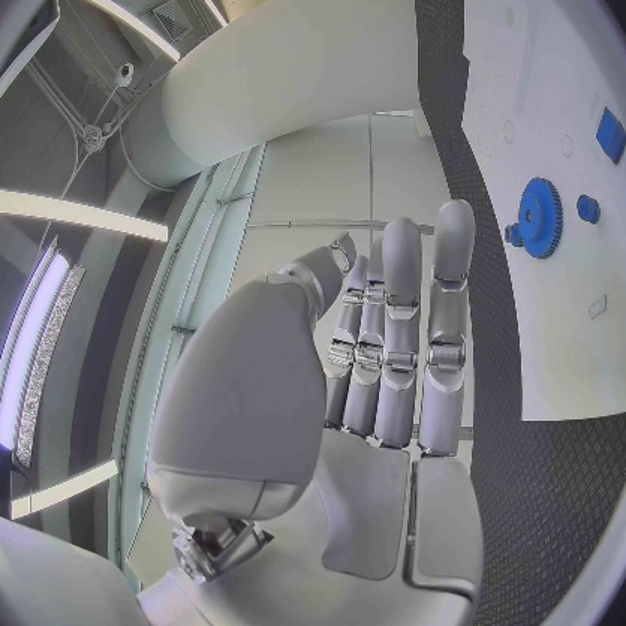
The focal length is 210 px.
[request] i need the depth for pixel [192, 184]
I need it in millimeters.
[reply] Approx. 1527 mm
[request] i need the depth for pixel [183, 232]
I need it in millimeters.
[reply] Approx. 1593 mm
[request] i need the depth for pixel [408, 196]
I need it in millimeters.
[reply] Approx. 1052 mm
